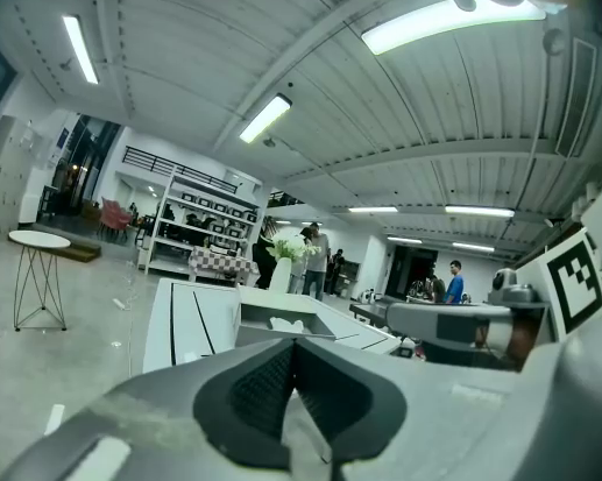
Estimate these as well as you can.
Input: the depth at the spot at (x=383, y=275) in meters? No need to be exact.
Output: The depth is 5.2 m.
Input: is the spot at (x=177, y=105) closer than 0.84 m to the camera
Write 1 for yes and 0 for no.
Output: 0
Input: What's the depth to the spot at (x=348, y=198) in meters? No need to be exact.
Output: Around 4.5 m.
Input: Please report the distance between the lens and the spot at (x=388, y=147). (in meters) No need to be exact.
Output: It's roughly 2.3 m from the lens.
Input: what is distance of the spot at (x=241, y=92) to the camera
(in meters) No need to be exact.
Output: Approximately 1.8 m.
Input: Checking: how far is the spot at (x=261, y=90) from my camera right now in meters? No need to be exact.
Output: Estimated at 1.6 m.
